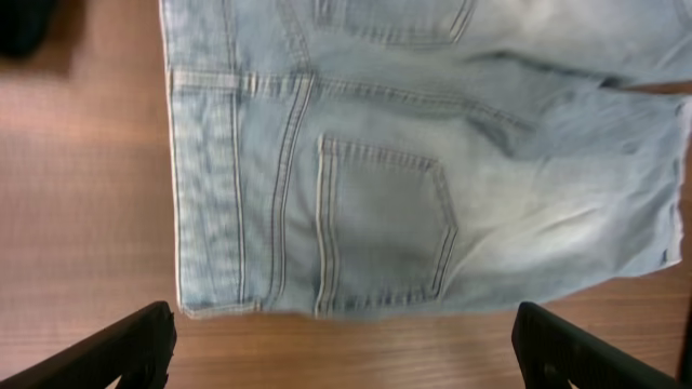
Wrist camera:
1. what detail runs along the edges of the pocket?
lines of stitching
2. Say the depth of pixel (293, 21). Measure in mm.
around 248 mm
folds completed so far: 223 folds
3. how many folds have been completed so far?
223 folds have been completed so far.
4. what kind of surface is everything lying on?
it's a brown, wood-look surface.
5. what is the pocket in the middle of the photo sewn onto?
it's on the back of a pair of jeans or denim shorts.
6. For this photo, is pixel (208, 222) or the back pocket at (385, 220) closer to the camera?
pixel (208, 222)
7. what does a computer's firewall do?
filters network traffic
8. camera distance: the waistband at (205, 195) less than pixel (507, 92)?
yep
